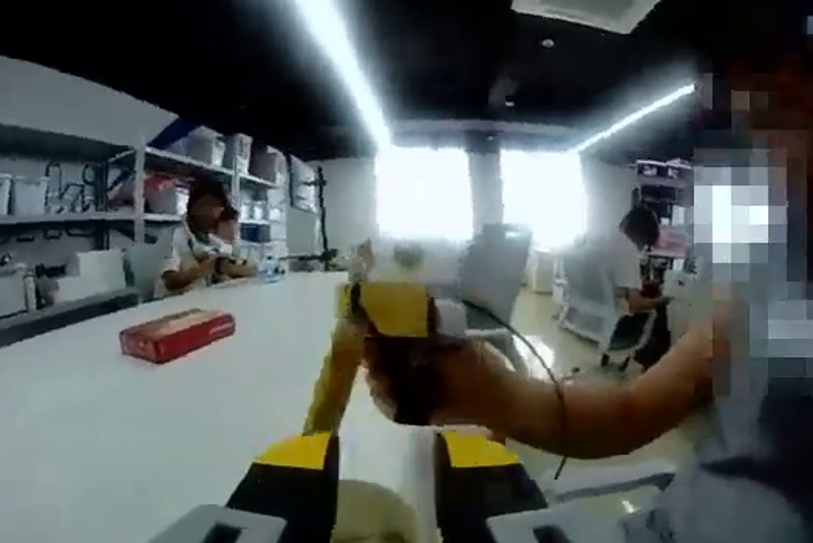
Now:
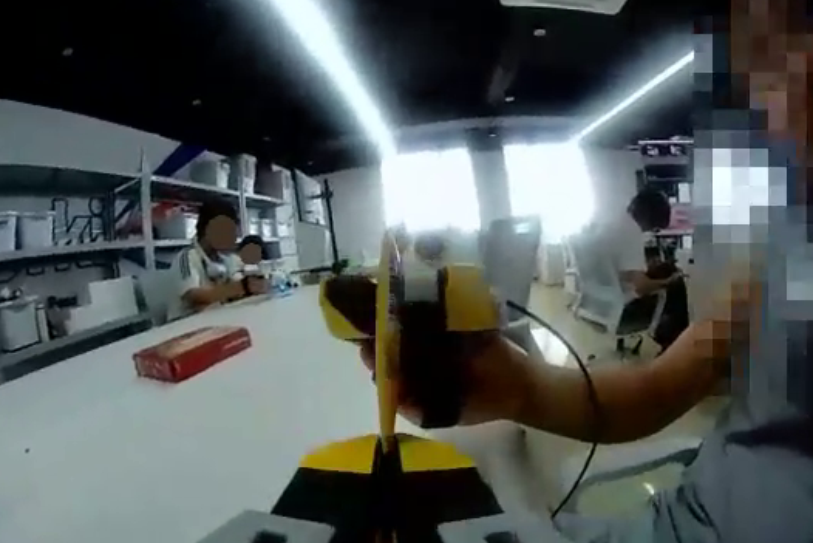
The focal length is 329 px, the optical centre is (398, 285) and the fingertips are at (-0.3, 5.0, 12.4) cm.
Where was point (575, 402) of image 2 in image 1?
[545, 415]
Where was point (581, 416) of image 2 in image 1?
[549, 430]
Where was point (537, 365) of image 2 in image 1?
[513, 375]
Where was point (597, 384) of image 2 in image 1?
[568, 400]
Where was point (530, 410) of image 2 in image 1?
[501, 419]
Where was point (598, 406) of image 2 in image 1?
[567, 421]
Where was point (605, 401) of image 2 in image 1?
[574, 417]
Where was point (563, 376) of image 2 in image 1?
[536, 388]
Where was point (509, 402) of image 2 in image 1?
[481, 409]
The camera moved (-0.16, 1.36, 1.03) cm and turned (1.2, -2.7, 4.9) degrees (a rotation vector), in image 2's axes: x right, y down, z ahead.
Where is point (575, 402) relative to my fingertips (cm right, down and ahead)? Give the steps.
In image 1: (545, 415)
Lens distortion: too large to triangulate
Depth by eye ≈ 24.8 cm
Right of the camera ≈ 15.8 cm
Down from the camera ≈ 10.4 cm
From the fingertips = (right, down, depth) - fingertips = (15.8, 10.4, 24.8) - (-0.3, 5.0, 12.4) = (16.1, 5.4, 12.4) cm
Between the fingers? no
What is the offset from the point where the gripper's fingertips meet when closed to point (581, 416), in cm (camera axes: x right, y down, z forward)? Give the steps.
In image 1: (549, 430)
Lens distortion: too large to triangulate
Depth by eye ≈ 24.6 cm
Right of the camera ≈ 16.6 cm
Down from the camera ≈ 11.9 cm
From the fingertips = (right, down, depth) - fingertips = (16.6, 11.9, 24.6) - (-0.3, 5.0, 12.4) = (16.9, 6.9, 12.2) cm
Between the fingers? no
